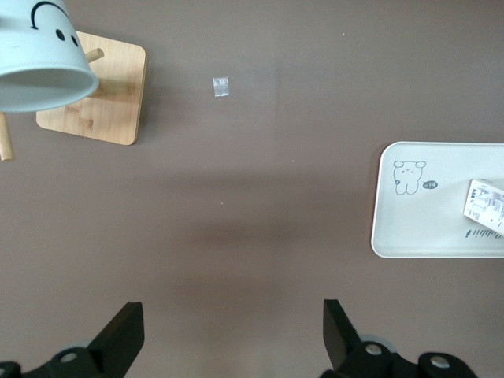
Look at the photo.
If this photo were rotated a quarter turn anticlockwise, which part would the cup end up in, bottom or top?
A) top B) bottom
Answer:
B)
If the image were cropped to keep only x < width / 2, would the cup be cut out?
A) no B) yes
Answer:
A)
